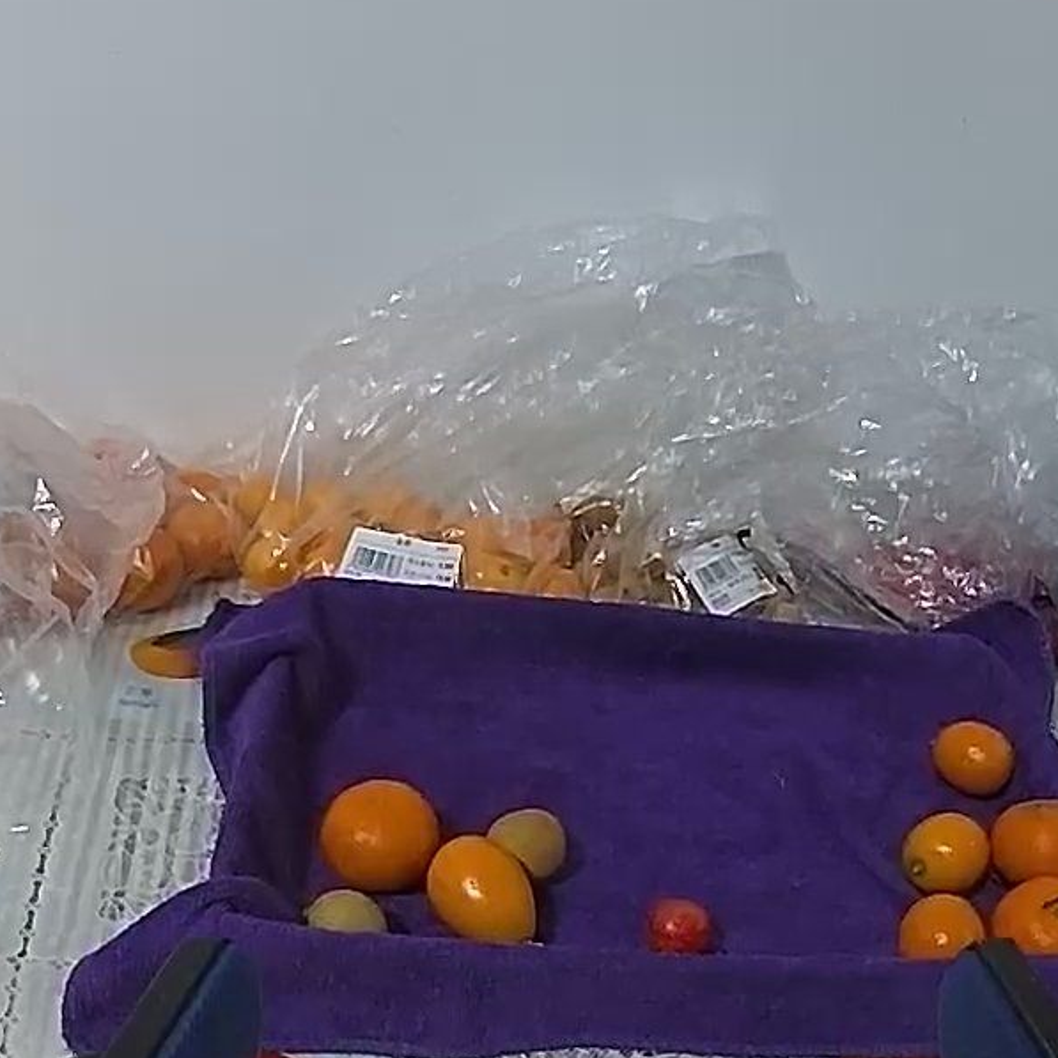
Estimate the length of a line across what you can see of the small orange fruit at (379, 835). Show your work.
Real size ~ 4.0 cm
Edge pixels: (319, 835), (438, 835)
Size in the image = 438 - 319 = 119 px
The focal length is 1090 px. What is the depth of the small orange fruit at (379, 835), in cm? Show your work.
Distance = focal length * real size / size in the image = 1090 * 4.0 / 119 = 36.6 cm
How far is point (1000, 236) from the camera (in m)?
0.606
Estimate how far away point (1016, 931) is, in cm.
35.8
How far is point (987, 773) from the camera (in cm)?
45.3
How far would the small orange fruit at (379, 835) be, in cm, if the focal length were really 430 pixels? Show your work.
Distance = focal length * real size / size in the image = 430 * 4.0 / 119 = 14.5 cm
